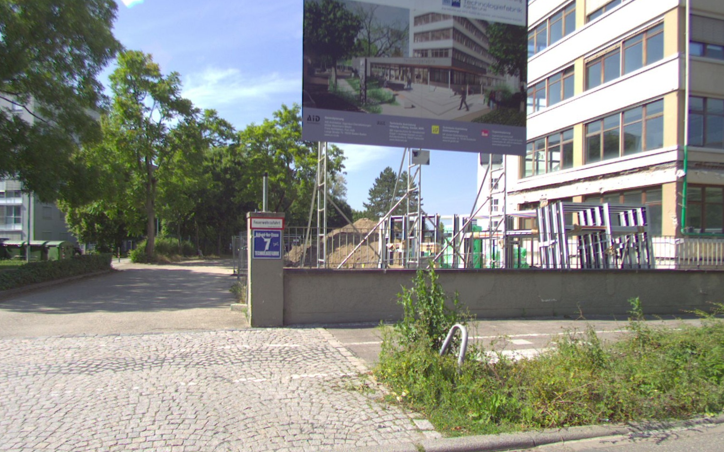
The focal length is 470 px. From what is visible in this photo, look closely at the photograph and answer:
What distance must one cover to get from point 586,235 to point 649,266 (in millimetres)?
1708

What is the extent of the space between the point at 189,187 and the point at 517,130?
106 ft

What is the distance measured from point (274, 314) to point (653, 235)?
9966mm

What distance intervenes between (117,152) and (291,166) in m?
12.2

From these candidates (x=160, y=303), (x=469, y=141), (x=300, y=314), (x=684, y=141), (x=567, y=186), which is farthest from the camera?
(x=567, y=186)

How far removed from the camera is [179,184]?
3667 cm

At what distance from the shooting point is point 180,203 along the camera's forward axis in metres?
35.7

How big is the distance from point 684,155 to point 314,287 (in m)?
22.0

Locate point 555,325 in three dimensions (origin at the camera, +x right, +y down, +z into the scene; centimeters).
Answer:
(344, 174, 867)

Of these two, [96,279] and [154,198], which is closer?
[96,279]

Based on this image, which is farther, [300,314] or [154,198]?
[154,198]

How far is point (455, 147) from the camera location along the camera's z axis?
10.1 metres

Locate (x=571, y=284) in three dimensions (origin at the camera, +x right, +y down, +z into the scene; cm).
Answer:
(435, 120, 1013)

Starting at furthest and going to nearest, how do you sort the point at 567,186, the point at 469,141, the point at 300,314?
the point at 567,186
the point at 469,141
the point at 300,314

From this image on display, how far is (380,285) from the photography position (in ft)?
28.9

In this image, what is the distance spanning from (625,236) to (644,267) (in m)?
2.67

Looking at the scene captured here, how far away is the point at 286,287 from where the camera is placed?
8.27 metres

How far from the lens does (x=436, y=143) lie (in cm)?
993

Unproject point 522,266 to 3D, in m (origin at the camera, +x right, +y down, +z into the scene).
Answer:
(3.21, 0.80, 9.76)

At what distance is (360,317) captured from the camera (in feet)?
28.5

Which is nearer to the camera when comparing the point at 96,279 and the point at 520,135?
the point at 520,135

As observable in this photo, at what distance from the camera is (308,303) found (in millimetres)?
8389

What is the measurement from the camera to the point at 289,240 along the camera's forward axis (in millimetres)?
8484
